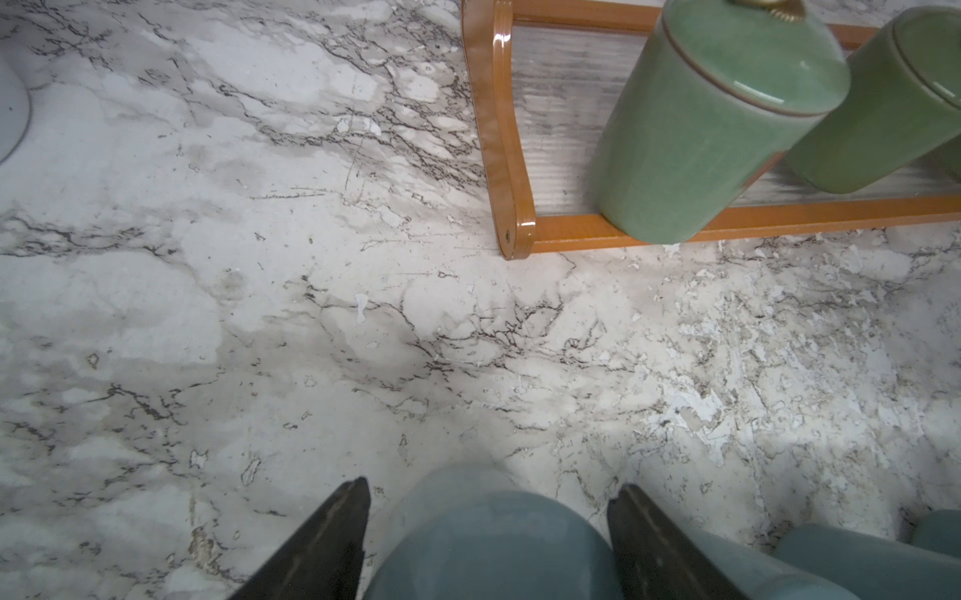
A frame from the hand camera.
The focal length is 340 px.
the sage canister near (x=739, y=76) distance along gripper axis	8 cm.
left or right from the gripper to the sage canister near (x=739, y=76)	Right.
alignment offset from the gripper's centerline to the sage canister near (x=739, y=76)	Right 9 cm; up 10 cm.
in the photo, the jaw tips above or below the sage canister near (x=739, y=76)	Below.
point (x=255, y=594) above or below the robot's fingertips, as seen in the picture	Below.
